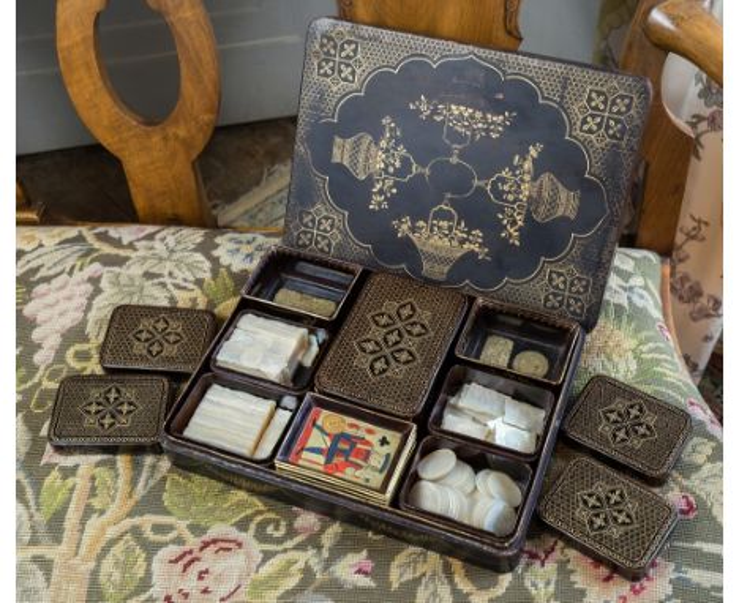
[request] I'm curious how wide the small lidded counter box seen at (392, 344) is.
[reply] roughly 82 mm
[request] Could you tell me the width of the hinged box lid seen at (465, 164)?
[reply] roughly 259 mm
[request] Quick question, how long is the box interior tray seen at (422, 420)?
[reply] roughly 276 mm
[request] Looking at the playing card with figure seen at (348, 449), how wide is it?
[reply] roughly 60 mm
[request] Okay, and how long is the playing card with figure seen at (348, 449)?
[reply] roughly 88 mm
[request] I'm curious how wide the black lacquer box seen at (438, 256) is.
[reply] roughly 253 mm
[request] Between the playing card with figure seen at (348, 449) and the hinged box lid seen at (465, 164), what's the distance?
[reply] roughly 243 mm
